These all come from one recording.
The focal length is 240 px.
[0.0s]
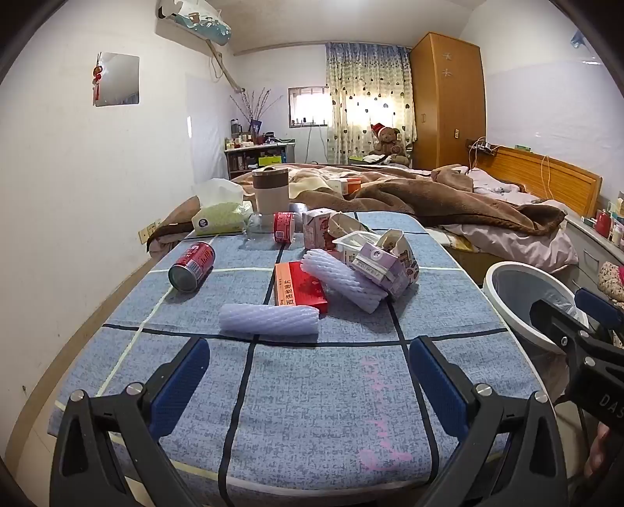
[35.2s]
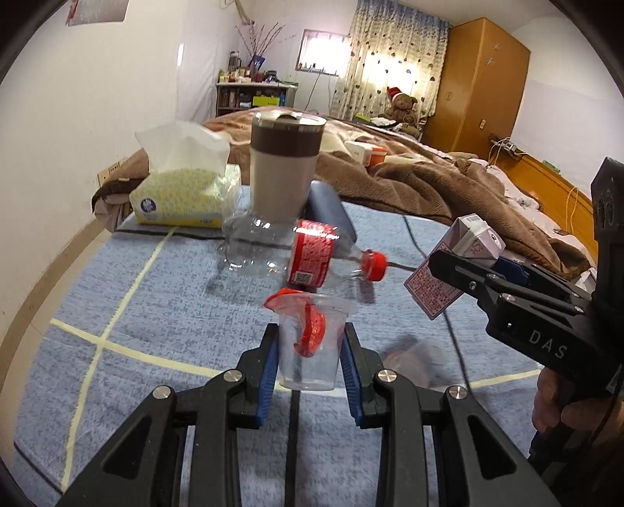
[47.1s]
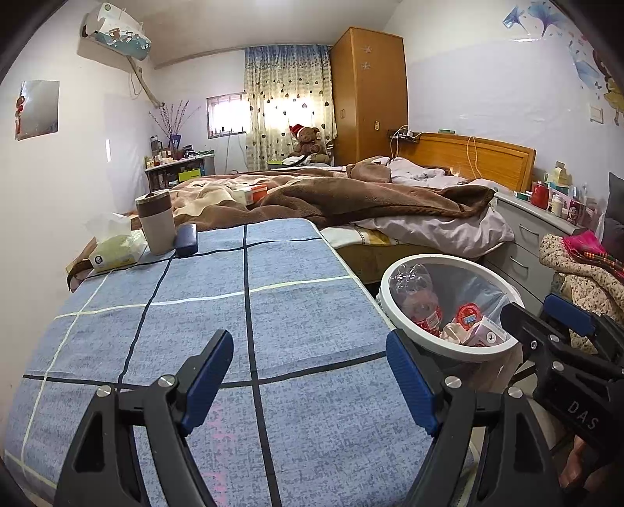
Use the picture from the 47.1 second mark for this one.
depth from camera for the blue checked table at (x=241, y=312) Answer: 11.7 inches
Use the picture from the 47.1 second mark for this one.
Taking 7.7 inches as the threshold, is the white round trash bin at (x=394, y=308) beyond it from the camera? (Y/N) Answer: Y
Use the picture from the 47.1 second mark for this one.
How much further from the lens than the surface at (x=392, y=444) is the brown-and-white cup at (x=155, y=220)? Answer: 11.4 inches
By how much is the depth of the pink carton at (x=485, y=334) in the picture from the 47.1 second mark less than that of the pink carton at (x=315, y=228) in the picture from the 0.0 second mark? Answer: 6.2 inches
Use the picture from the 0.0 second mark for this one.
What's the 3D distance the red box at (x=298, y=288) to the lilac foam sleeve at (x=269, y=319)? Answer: 2.8 inches
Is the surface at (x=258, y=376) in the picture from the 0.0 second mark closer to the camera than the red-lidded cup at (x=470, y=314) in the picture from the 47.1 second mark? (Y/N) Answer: Y
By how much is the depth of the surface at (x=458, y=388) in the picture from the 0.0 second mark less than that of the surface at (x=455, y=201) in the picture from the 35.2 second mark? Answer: 20.4 inches
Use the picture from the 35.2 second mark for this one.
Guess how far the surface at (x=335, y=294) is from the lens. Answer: 9.0 inches
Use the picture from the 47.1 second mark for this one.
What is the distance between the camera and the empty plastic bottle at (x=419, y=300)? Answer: 12.1 inches
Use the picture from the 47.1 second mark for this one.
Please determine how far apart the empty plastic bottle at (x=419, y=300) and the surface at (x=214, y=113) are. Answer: 115.4 inches
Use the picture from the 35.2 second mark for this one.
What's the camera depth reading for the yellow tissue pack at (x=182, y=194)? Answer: 9.4 inches
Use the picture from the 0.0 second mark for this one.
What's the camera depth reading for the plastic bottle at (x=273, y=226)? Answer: 18.1 inches
